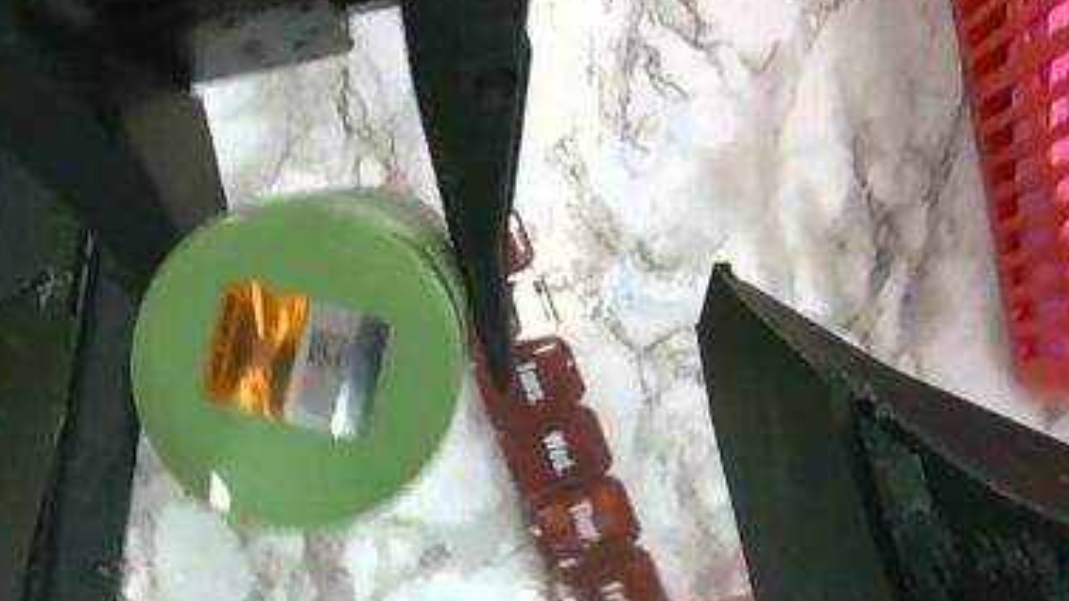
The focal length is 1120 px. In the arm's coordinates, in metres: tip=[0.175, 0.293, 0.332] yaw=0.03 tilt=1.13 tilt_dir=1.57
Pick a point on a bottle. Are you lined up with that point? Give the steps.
Bottle: pixel (299, 361)
Where the gripper would land if lowered vertically: (379, 327)
Offset right in the picture ≈ -0.012 m
Offset up in the picture ≈ -0.005 m
Picture right, in the arm's axes = (cos(yaw), sin(yaw)) = (cos(0.03), sin(0.03)) = (1.000, 0.030)
Picture up, in the arm's axes = (-sin(yaw), cos(yaw)) = (-0.030, 1.000)
Move = offset right × picture right + offset up × picture up = -0.012 × (1.000, 0.030) + (-0.005) × (-0.030, 1.000) = (-0.012, -0.005) m
New position = tip + move = (0.175, 0.293) + (-0.012, -0.005) = (0.163, 0.288) m
Length of the move = √((-0.012)² + (-0.005)²) = 0.013 m
Lined up (within 0.02 m)? 0.013 < 0.02, so yes
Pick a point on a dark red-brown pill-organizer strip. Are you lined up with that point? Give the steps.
Dark red-brown pill-organizer strip: pixel (577, 480)
Where the gripper would land if lowered vertically: (379, 327)
Offset right in the picture ≈ 0.082 m
Offset up in the picture ≈ -0.025 m
Picture right, in the arm's axes = (cos(yaw), sin(yaw)) = (cos(0.03), sin(0.03)) = (1.000, 0.030)
Picture up, in the arm's axes = (-sin(yaw), cos(yaw)) = (-0.030, 1.000)
Move = offset right × picture right + offset up × picture up = 0.082 × (1.000, 0.030) + (-0.025) × (-0.030, 1.000) = (0.083, -0.023) m
New position = tip + move = (0.175, 0.293) + (0.083, -0.023) = (0.258, 0.270) m
Length of the move = √(0.083² + (-0.023)²) = 0.086 m
Lined up (within 0.02 m)? 0.086 ≥ 0.02, so no
